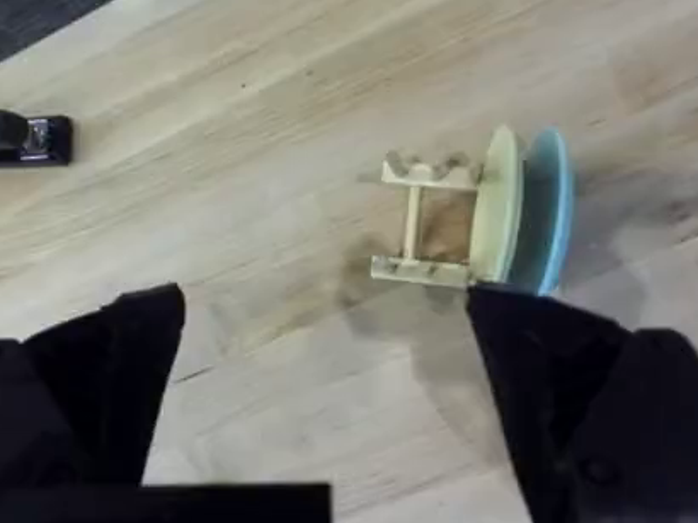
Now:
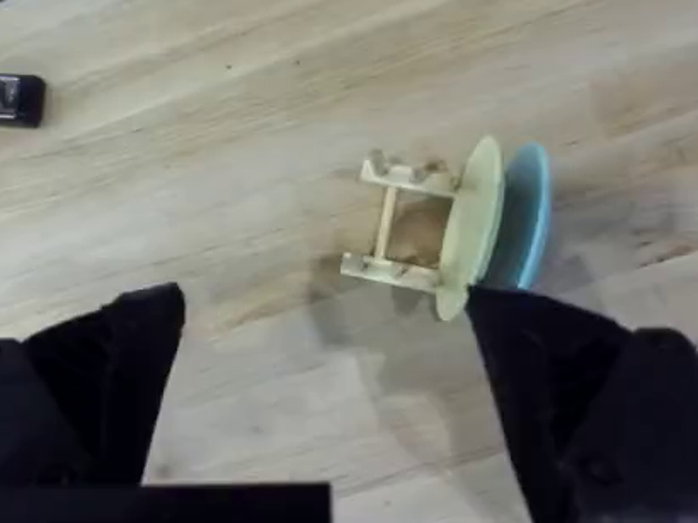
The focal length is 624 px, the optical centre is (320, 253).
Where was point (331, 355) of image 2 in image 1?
[370, 359]
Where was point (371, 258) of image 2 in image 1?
[400, 259]
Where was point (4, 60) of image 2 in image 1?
[31, 104]
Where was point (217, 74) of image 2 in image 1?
[233, 93]
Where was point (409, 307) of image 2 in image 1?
[444, 305]
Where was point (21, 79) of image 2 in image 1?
[49, 120]
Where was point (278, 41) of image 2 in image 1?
[289, 55]
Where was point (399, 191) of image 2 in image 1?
[422, 189]
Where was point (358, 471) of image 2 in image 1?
[408, 472]
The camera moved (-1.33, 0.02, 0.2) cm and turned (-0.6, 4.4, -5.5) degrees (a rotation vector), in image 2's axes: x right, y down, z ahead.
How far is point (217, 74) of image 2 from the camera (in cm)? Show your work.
Match in image 1: (233, 93)
Lens distortion: small
With the camera's turn undone = (233, 93) rotated by (0.6, -4.4, 5.5) degrees = (200, 74)
Disparity in x = 200 - 217 = -17 px
Pixels from centre = 200 - 320 = -120 px
Depth = (focal length · move right - pixels from centre · move ahead) / disparity = (624 · (-1.33) - (-120) · 0.2) / (-17) = (-829.92 - (-24)) / (-17) = -805.92 / (-17) = 47.4 cm
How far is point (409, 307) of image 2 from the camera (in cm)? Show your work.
Match in image 1: (444, 305)
Lens distortion: small
With the camera's turn undone = (444, 305) rotated by (0.6, -4.4, 5.5) degrees = (390, 307)
Disparity in x = 390 - 409 = -19 px
Pixels from centre = 390 - 320 = 70 px
Depth = (focal length · move right - pixels from centre · move ahead) / disparity = (624 · (-1.33) - 70 · 0.2) / (-19) = (-829.92 - 14) / (-19) = -843.92 / (-19) = 44.4 cm
